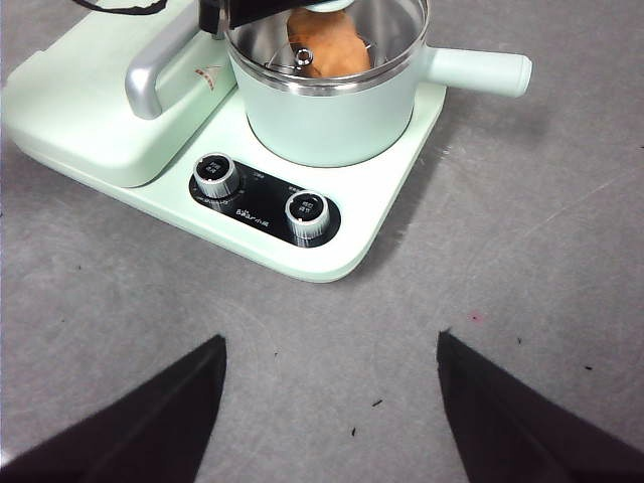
Query: Please give the horizontal and the vertical move that line up the jaws with the pot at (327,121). [mm]
Result: 2 to the left; 32 up
Query: Teleop check — nudging the hand 500mm forward, would it still be short of the pot?
Result: no
